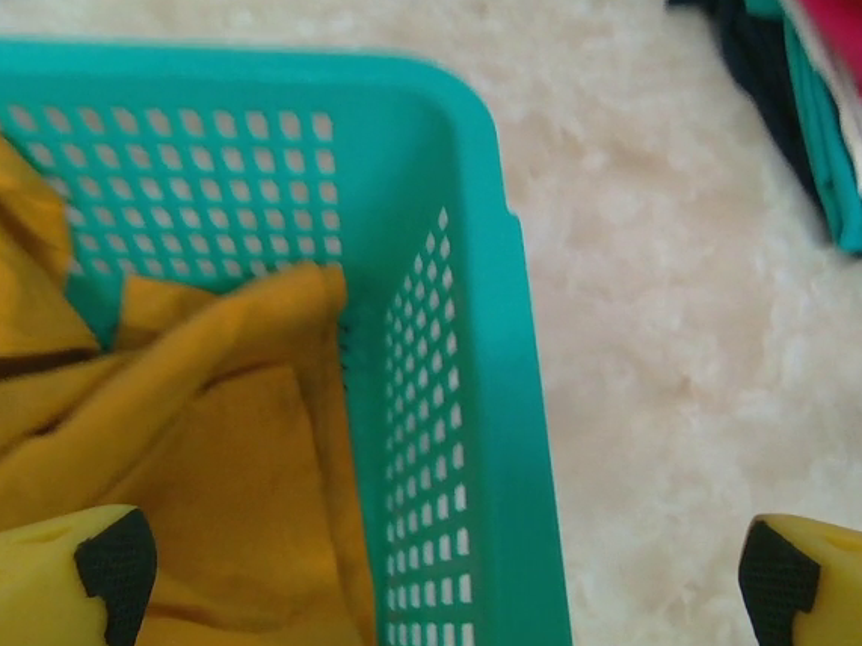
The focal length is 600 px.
Moving the cloth near [207, 423] toward the basket near [212, 168]: up or down, as seen in the picture? Answer: up
Seen in this image, does the gripper lie left or right of the cloth near [207, 423]? Answer: right
Answer left or right: which side of the basket near [212, 168] is the hand on in the photo? Answer: right
moving the gripper 300 mm forward: do the fingertips end up short of the basket near [212, 168]? Answer: No
